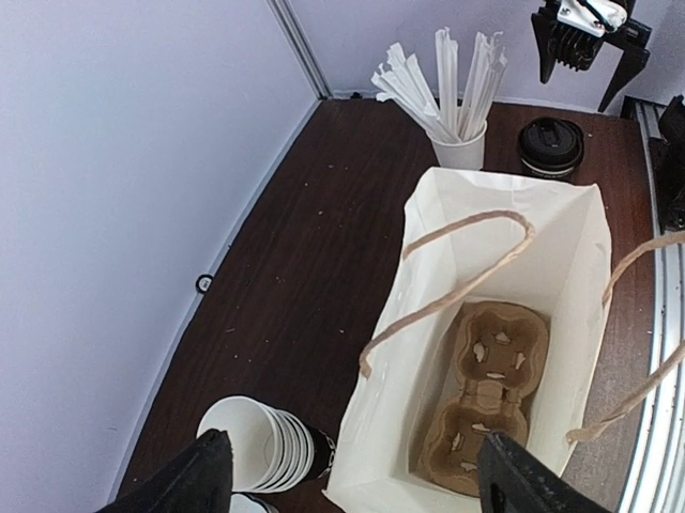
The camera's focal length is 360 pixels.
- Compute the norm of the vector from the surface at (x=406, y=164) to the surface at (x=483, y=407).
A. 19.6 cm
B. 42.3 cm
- B
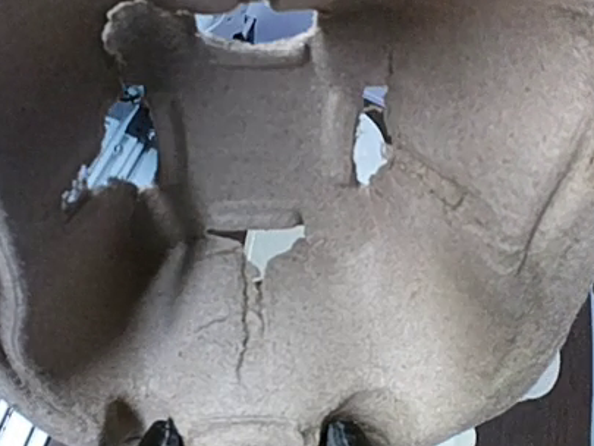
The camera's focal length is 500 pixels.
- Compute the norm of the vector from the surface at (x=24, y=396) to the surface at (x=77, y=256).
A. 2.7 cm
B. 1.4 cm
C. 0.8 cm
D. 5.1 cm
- A
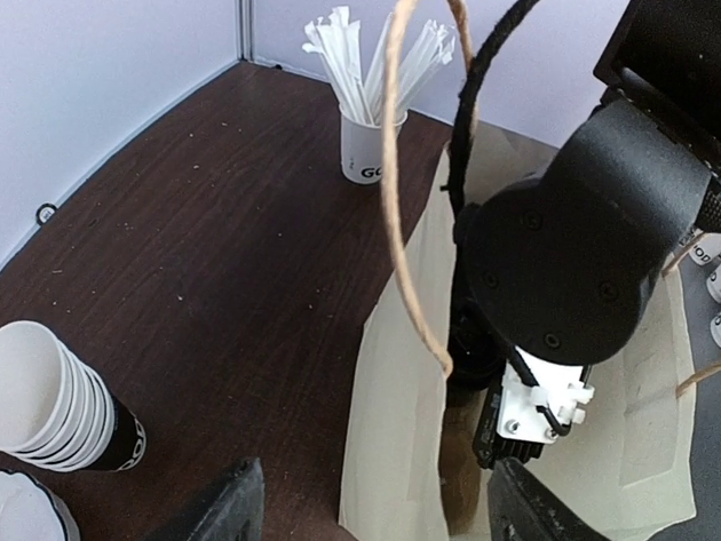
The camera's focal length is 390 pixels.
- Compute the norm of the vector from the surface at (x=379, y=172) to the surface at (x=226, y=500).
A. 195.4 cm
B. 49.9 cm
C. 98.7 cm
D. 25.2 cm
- B
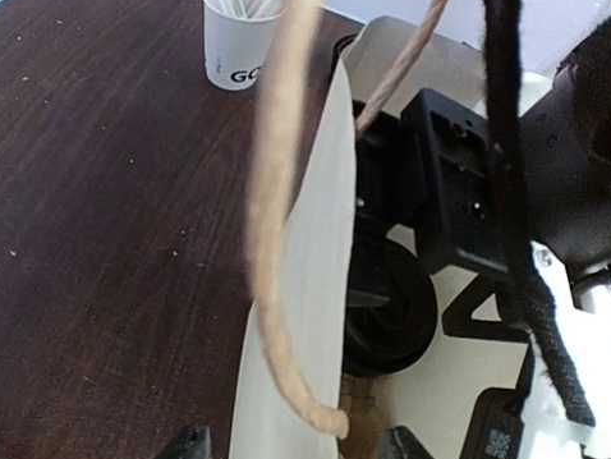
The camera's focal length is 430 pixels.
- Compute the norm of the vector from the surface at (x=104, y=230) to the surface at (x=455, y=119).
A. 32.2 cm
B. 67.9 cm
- A
